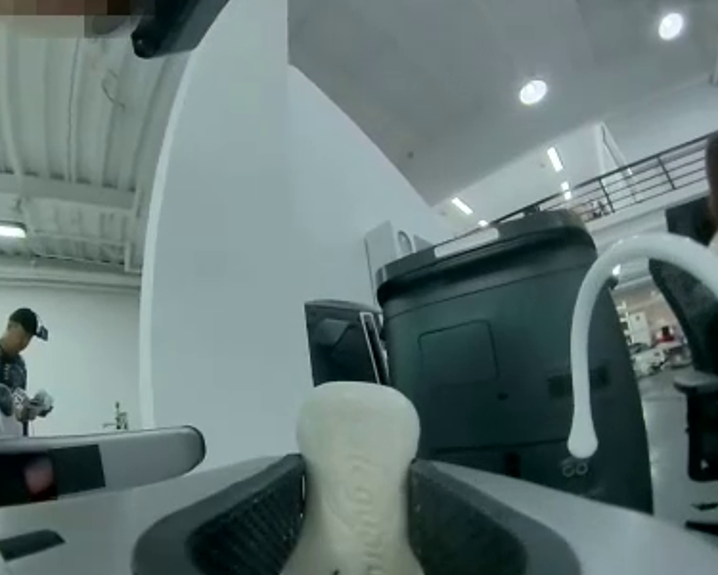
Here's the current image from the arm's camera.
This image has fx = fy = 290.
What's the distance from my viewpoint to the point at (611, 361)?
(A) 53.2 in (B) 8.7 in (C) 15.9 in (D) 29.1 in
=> (C)
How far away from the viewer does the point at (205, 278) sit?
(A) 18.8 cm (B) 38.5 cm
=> (B)
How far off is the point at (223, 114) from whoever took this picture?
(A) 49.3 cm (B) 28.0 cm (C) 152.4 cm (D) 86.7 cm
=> (A)
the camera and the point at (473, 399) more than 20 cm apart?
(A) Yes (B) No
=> (A)
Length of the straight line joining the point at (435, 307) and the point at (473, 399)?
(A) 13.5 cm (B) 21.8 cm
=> (B)
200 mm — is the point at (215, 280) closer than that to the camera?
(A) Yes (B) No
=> (B)
